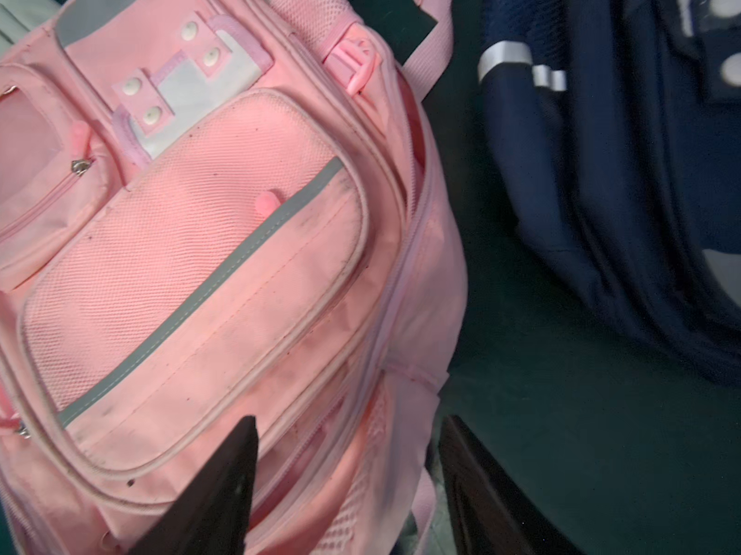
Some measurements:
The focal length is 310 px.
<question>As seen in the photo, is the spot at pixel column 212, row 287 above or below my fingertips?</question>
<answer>Above</answer>
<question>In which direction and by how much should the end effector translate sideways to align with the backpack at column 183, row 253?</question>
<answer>8.6 centimetres left</answer>
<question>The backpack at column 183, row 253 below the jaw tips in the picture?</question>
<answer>No</answer>
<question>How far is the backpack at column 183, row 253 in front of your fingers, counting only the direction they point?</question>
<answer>About 9.0 centimetres</answer>
